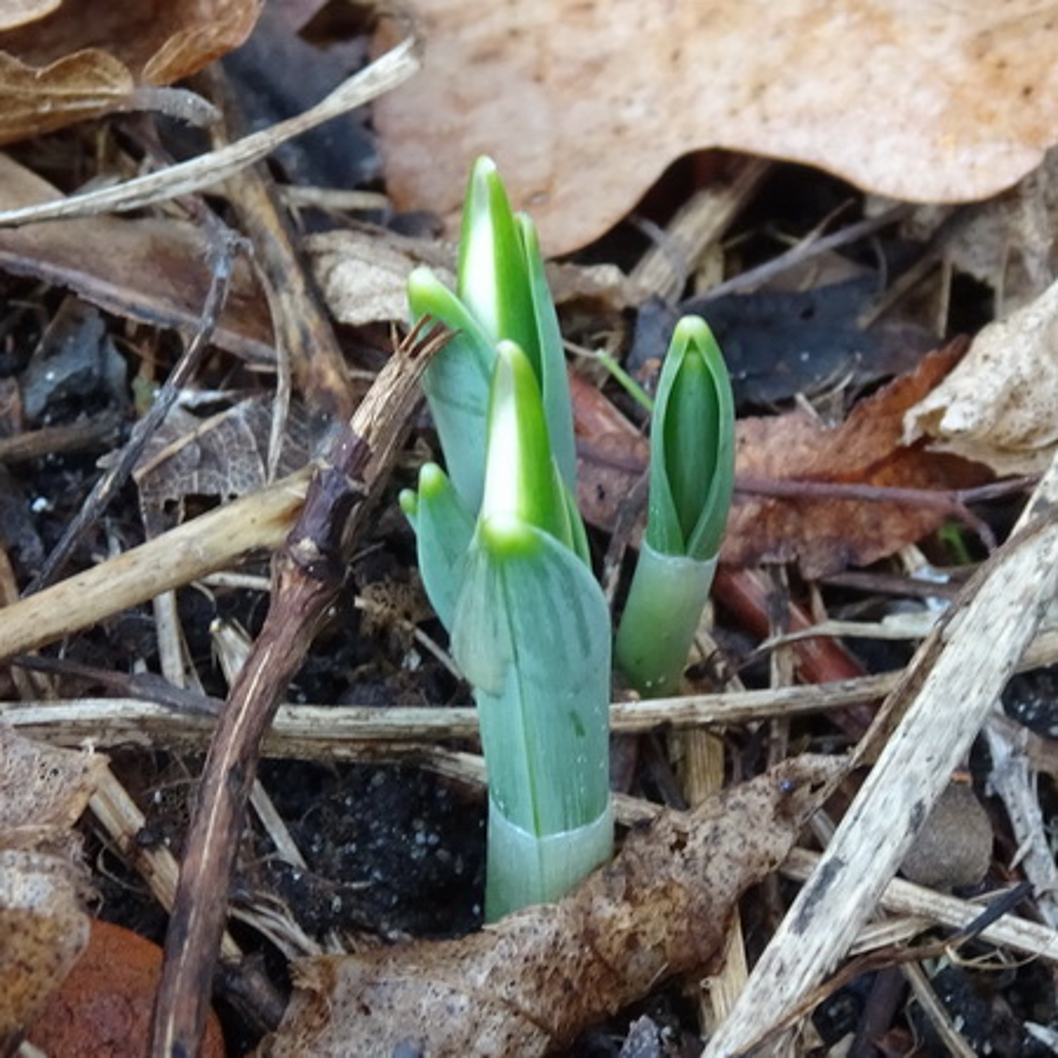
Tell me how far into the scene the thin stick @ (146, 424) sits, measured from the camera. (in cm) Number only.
20.1
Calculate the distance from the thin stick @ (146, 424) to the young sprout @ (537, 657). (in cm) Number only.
5.2
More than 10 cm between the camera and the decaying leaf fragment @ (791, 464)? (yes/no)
Yes
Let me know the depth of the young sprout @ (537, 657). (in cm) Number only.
16.4
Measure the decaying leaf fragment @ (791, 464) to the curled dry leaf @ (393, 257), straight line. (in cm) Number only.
4.2
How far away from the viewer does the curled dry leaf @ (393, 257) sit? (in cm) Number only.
22.5
